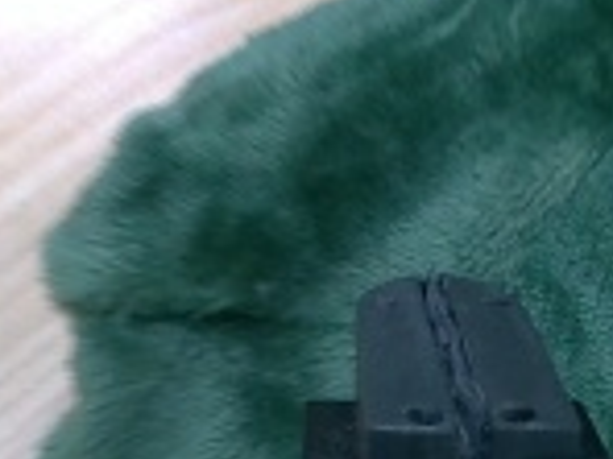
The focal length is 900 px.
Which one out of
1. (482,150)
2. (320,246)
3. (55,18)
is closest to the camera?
(320,246)

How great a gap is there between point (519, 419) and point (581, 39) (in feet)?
0.310

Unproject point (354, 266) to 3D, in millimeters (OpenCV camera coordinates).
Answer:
(7, 5, 128)

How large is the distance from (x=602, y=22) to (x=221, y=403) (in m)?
0.094

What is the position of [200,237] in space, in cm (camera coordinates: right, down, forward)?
(-1.4, 0.1, 12.5)

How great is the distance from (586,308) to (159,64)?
0.133 m

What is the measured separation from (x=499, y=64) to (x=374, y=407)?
0.088m

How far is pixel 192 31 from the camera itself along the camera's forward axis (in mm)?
237

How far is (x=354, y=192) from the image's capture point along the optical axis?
143 millimetres

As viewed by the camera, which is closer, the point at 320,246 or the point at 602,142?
the point at 320,246

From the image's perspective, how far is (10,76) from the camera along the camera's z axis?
226 mm

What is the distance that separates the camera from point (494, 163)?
14.7 cm

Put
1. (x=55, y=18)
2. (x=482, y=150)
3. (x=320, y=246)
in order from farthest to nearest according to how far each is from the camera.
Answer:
1. (x=55, y=18)
2. (x=482, y=150)
3. (x=320, y=246)

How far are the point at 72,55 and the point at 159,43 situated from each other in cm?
2.2

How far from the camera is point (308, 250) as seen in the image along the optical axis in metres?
0.125

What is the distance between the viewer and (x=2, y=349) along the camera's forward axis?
0.184 metres

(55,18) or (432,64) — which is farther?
(55,18)

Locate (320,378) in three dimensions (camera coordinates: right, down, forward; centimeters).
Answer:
(0.2, 2.0, 11.8)

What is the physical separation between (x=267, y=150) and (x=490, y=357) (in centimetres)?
6.4

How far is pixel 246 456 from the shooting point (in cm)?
11.2

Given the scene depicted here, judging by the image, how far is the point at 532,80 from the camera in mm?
152

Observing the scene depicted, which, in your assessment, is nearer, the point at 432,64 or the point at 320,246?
the point at 320,246

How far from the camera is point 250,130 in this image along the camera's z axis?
0.465ft
